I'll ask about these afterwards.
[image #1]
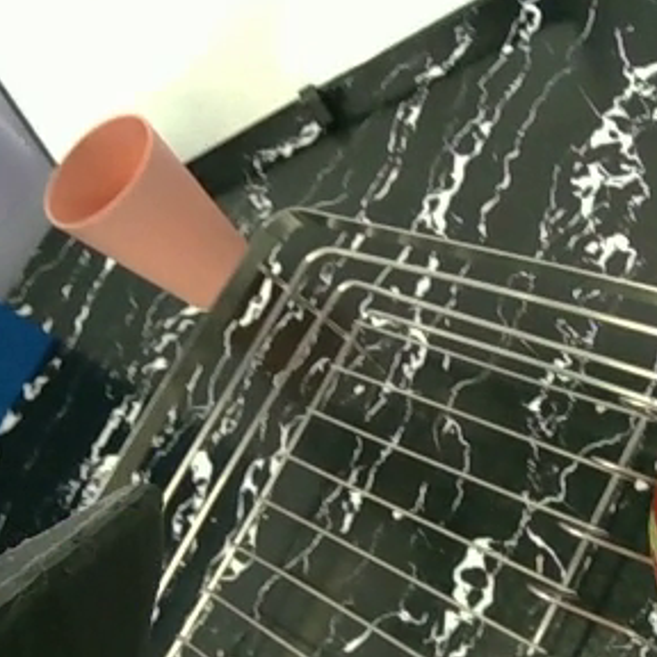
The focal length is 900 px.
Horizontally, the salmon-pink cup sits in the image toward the left.
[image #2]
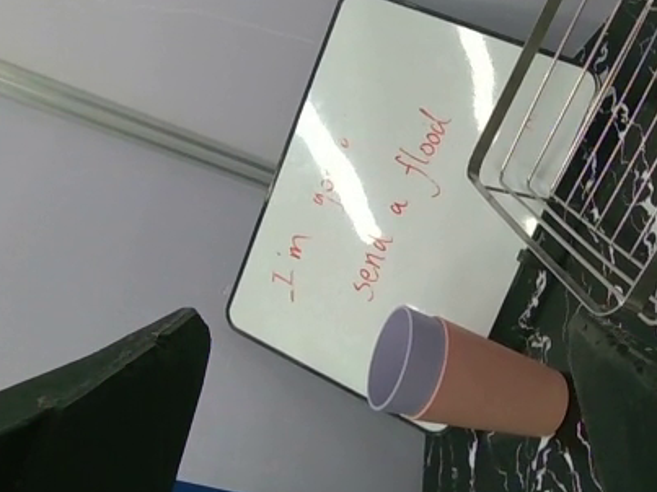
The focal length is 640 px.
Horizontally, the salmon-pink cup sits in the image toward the right.
